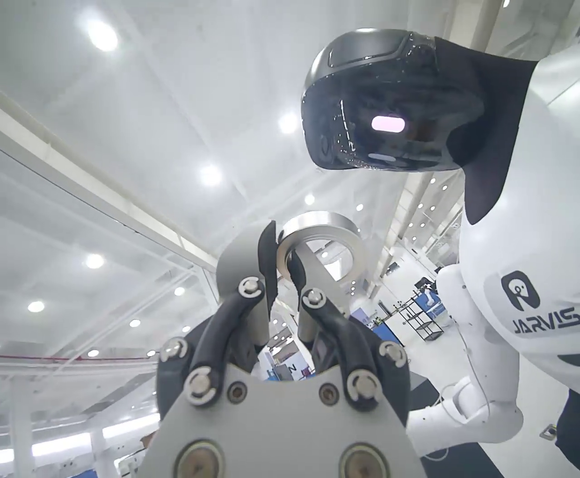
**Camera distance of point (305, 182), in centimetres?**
562.8 cm

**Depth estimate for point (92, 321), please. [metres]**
5.346 m

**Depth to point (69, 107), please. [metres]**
2.808 m

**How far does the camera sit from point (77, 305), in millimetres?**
4863 mm

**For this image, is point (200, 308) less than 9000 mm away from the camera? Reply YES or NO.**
YES

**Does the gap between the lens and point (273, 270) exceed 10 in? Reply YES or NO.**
NO

